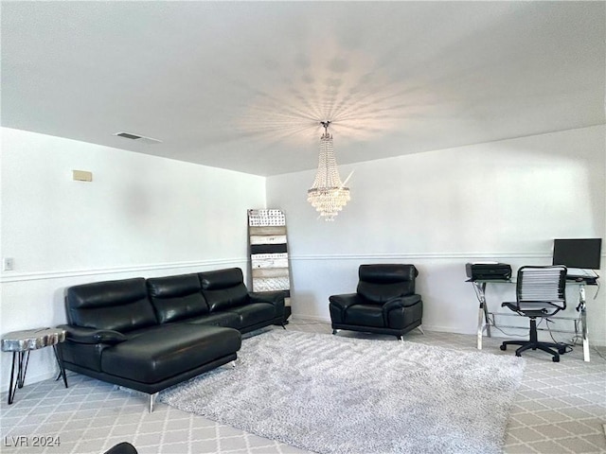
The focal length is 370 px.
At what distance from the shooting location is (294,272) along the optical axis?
635cm

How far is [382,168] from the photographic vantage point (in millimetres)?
5492

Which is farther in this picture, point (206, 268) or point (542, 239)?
point (206, 268)

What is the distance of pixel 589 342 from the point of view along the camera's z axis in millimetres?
4133

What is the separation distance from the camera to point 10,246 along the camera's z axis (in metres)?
3.45

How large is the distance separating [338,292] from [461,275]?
1856 millimetres

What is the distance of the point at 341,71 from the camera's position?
8.25ft

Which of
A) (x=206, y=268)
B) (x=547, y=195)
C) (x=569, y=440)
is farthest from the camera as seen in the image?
(x=206, y=268)

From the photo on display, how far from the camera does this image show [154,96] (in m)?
2.86

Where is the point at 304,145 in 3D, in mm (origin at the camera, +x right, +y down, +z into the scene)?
(17, -998, 4488)

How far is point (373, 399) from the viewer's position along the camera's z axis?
9.33 feet

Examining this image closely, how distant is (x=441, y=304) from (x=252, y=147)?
3.25 metres

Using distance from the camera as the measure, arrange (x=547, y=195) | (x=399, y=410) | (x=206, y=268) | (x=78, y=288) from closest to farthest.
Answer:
1. (x=399, y=410)
2. (x=78, y=288)
3. (x=547, y=195)
4. (x=206, y=268)

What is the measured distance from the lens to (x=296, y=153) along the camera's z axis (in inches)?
193

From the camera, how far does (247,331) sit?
4.62 meters

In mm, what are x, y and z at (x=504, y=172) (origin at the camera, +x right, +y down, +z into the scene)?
(2529, -684, 4633)

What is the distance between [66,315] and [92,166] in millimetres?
1626

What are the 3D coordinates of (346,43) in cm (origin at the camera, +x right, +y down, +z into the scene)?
(25, -107, 215)

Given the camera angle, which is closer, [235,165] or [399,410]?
[399,410]

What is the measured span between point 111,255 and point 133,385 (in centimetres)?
188

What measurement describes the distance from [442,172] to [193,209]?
3.55m

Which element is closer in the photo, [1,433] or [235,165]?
[1,433]

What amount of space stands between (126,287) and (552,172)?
507cm
